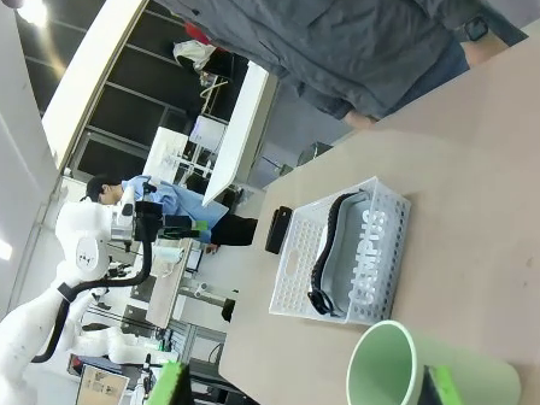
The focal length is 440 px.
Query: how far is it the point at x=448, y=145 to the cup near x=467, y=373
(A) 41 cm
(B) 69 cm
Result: (A) 41 cm
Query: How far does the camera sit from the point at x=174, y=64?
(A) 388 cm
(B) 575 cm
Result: (B) 575 cm
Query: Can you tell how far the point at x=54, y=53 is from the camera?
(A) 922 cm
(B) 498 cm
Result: (B) 498 cm
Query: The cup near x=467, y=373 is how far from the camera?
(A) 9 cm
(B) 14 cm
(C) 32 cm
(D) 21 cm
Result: (C) 32 cm
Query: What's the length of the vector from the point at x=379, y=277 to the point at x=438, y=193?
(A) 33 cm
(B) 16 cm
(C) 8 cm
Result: (B) 16 cm
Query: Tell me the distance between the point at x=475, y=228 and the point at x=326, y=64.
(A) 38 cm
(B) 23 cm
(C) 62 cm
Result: (A) 38 cm
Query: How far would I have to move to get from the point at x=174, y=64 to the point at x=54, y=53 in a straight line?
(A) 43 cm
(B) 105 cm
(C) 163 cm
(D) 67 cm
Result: (C) 163 cm
